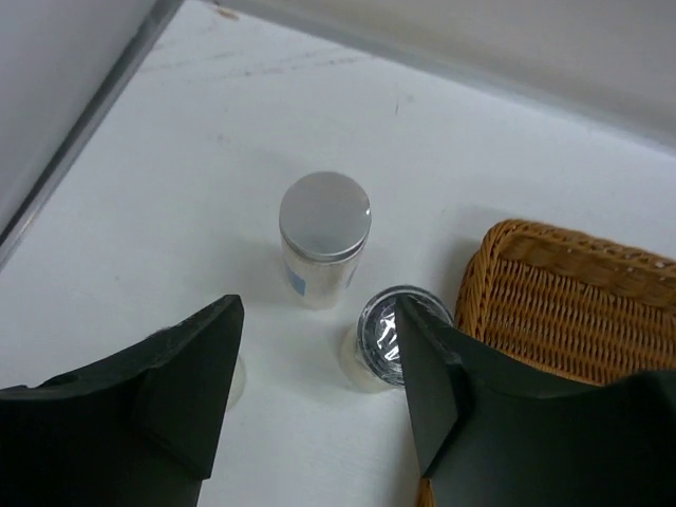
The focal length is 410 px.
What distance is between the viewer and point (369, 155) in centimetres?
44.4

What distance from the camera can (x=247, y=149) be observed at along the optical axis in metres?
0.437

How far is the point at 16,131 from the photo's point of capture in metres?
0.416

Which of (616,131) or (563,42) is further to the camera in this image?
(616,131)

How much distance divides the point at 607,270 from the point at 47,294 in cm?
51.6

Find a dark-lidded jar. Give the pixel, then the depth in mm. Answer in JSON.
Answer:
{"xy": [383, 323], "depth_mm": 252}

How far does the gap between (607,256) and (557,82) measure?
247 mm

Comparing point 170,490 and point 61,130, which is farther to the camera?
point 61,130

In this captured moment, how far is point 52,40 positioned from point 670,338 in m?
0.682

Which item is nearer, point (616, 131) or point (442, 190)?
point (442, 190)

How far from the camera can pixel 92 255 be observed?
1.273 ft

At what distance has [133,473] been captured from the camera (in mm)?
73

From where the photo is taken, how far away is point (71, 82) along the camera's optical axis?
46.2 cm

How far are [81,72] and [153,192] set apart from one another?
19.4 centimetres

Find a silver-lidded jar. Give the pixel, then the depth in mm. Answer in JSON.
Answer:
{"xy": [324, 217], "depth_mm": 254}

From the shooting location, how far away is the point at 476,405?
0.068m

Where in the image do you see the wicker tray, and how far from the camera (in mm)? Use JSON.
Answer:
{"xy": [570, 306], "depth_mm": 392}

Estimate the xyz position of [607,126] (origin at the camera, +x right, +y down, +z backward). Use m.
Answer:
(0.331, -0.159, -0.485)

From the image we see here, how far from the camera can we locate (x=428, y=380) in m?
0.103

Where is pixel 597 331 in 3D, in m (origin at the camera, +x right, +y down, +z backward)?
(0.253, 0.068, -0.386)
